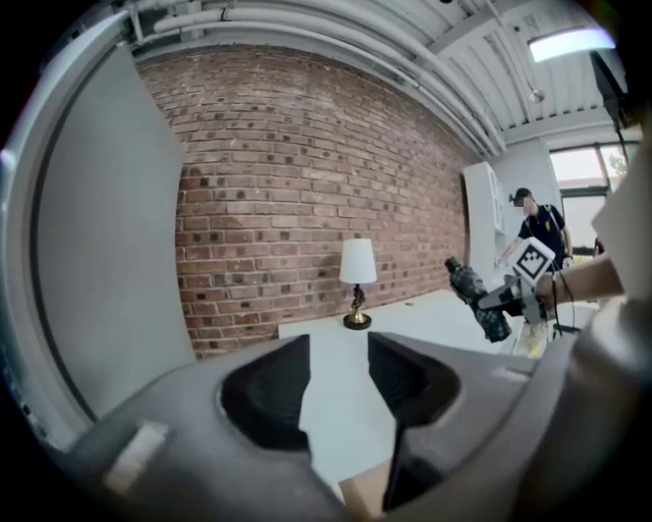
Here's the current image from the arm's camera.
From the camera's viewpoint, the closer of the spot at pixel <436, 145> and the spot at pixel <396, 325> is the spot at pixel <396, 325>.
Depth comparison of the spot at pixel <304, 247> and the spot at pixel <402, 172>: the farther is the spot at pixel <402, 172>.
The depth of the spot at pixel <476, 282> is 11.2 inches.
